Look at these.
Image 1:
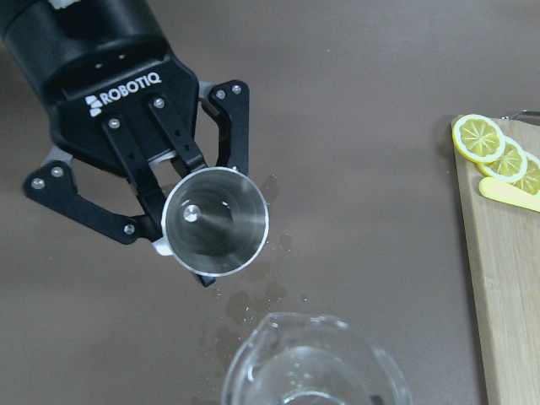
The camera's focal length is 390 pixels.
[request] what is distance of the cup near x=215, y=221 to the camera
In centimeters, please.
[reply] 20.7cm.
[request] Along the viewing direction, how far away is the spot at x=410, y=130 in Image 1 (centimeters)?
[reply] 43.8cm.
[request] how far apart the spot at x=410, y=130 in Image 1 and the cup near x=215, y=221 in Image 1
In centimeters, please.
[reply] 31.0cm.
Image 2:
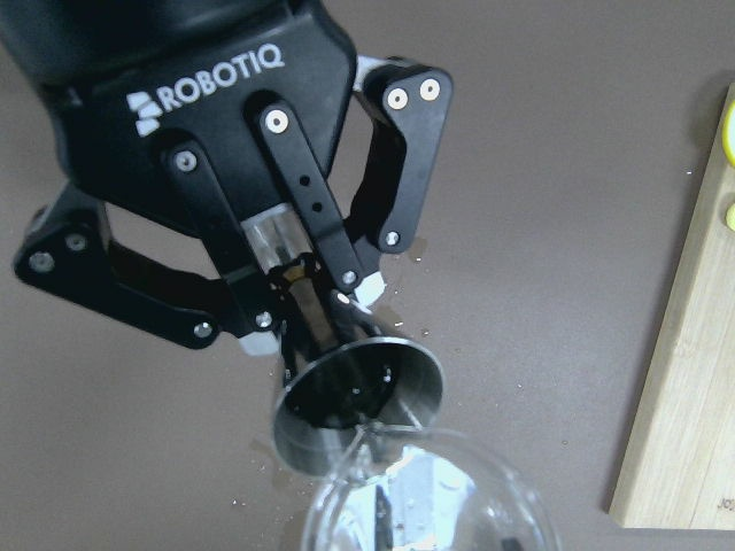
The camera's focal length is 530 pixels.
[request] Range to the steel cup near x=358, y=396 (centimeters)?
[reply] 15.0cm.
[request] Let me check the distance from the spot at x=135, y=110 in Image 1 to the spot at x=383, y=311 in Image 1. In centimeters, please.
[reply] 29.1cm.
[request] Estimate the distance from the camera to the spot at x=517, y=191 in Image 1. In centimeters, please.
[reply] 40.7cm.
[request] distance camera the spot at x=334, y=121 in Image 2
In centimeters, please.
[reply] 15.2cm.
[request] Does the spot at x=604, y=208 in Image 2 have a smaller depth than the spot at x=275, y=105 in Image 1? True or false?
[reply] True.
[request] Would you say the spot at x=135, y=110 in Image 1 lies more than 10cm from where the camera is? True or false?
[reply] True.
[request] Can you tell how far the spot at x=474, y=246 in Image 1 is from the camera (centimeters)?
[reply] 39.8cm.
